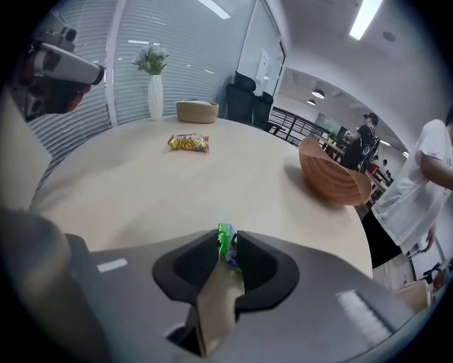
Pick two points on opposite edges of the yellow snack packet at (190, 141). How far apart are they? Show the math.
True size: about 9.4 cm
Endpoints: (168, 140), (208, 143)
Size in the image = sqrt((208 - 168)^2 + (143 - 140)^2) = 40 px
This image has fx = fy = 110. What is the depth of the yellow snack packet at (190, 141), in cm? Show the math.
Depth = focal length * true size / size in the image = 110 * 9.4 / 40 = 25.9 cm
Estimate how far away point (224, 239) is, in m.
0.11
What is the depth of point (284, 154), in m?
0.37
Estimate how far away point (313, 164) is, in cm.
19.1
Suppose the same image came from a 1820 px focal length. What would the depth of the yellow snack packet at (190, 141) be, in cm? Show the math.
Depth = focal length * true size / size in the image = 1820 * 9.4 / 40 = 427.7 cm
